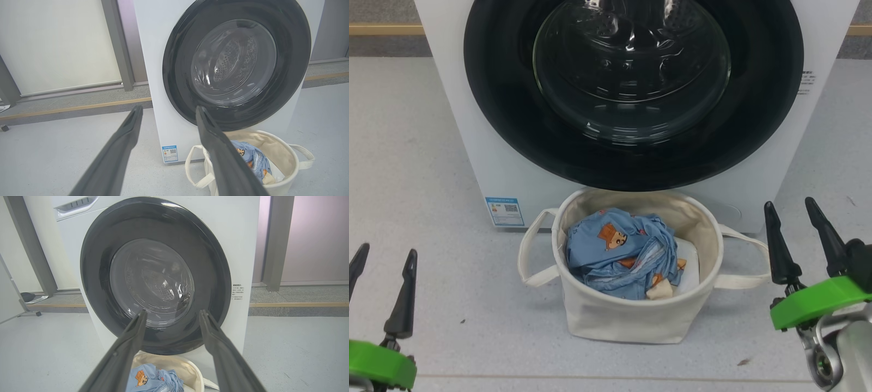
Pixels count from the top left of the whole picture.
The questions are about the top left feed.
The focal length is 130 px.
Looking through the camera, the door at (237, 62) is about 48.7cm away.
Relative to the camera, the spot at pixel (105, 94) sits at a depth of 119.0cm.
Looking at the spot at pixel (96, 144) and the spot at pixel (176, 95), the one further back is the spot at pixel (96, 144).
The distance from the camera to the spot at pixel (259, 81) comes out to 51.1cm.
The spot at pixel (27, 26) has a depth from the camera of 102.9cm.
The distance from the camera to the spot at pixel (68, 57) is 116.2cm.
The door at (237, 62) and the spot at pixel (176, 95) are 25.4cm apart.
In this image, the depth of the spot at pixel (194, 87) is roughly 49.0cm.
